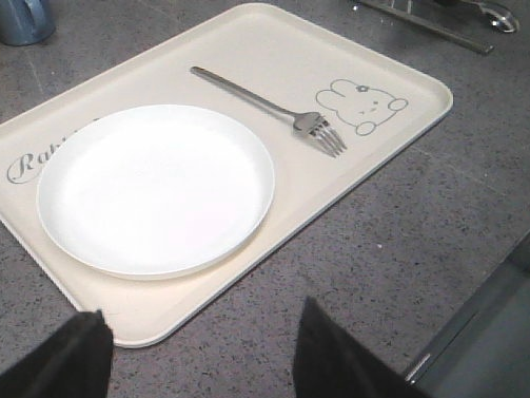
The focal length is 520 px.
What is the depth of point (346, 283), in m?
0.354
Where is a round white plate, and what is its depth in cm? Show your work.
Pixel: (154, 190)
Endpoints: (38, 191), (273, 191)
Size in the image = 273 - 38 = 235 px
Real size ≈ 18.1 cm
Distance from the camera = focal length · real size / size in the image = 520 · 18.1 / 235 = 40.1 cm
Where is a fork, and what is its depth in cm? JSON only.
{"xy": [311, 126], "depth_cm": 44.5}
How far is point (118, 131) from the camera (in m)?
0.452
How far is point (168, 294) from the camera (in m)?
0.354
